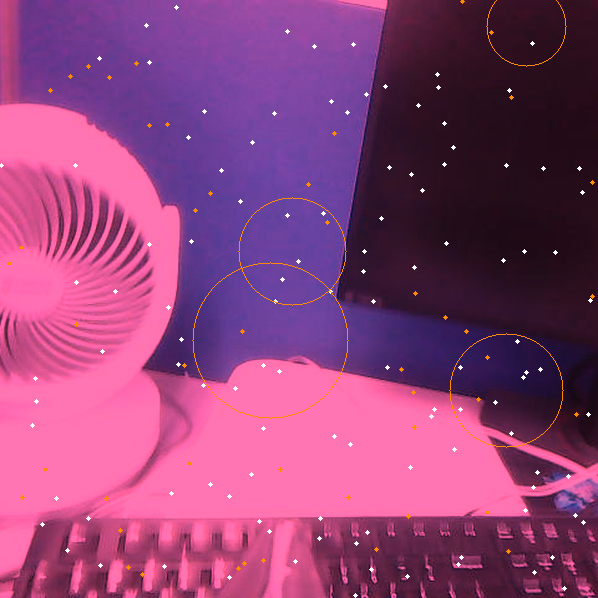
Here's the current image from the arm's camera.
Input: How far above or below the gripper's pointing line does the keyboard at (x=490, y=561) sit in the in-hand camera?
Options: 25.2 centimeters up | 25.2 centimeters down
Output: 25.2 centimeters down
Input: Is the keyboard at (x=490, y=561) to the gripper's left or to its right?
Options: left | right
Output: right
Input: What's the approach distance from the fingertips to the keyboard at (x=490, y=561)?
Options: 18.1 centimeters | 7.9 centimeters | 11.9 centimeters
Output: 18.1 centimeters
